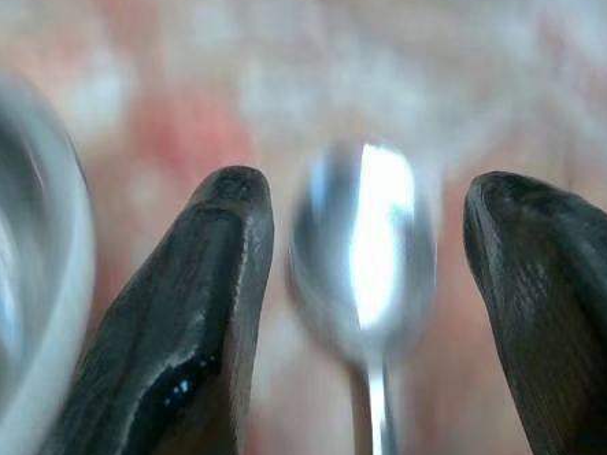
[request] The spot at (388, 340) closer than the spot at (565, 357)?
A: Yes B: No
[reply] B
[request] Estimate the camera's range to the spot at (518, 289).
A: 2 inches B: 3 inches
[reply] B
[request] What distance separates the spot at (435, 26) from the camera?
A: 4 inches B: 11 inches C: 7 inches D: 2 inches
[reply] B
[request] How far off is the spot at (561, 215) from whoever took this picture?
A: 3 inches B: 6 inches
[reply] A
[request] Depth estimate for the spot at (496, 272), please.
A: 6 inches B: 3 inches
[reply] B
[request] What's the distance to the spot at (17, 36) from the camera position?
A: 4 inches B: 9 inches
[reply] B
